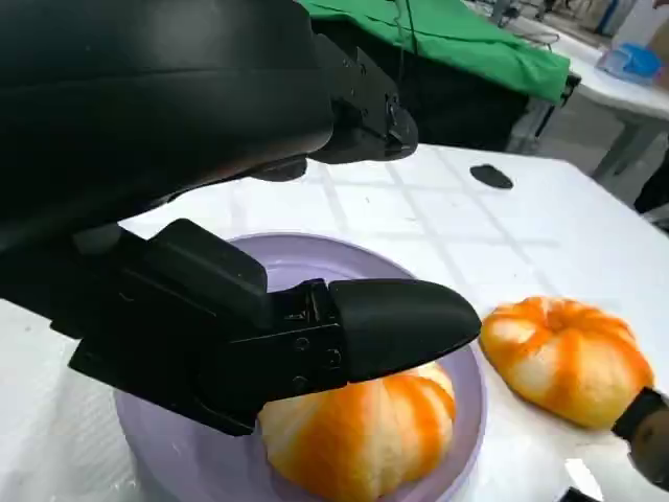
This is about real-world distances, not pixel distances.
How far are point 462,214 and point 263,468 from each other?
0.334m

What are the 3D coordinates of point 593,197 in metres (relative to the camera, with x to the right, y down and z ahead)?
(0.351, -0.077, 0.566)

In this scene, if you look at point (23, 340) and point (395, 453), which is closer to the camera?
point (395, 453)

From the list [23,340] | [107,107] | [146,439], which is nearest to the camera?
[107,107]

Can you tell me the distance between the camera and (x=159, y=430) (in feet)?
0.607

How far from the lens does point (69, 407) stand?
20.2cm

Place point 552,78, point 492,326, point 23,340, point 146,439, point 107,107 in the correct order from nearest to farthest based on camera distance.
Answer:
point 107,107, point 146,439, point 23,340, point 492,326, point 552,78

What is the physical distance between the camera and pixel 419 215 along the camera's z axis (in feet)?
1.386

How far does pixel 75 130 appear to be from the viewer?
2.20 inches

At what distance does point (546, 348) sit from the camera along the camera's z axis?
0.259 m

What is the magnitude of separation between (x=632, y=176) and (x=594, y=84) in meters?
0.330

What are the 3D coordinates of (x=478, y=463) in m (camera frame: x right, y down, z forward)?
(0.076, 0.117, 0.224)

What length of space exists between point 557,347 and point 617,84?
40.10 inches

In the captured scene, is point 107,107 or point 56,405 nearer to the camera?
point 107,107

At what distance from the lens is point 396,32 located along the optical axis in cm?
71.8

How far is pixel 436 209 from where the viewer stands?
442 millimetres

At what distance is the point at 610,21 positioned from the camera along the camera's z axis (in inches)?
221.42

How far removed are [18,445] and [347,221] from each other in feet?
0.916

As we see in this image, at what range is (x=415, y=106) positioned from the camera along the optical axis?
0.788m

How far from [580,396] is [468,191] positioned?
0.295 meters

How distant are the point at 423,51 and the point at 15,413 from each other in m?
0.757

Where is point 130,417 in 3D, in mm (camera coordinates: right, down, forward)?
(-91, 72, 177)

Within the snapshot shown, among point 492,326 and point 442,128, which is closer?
point 492,326
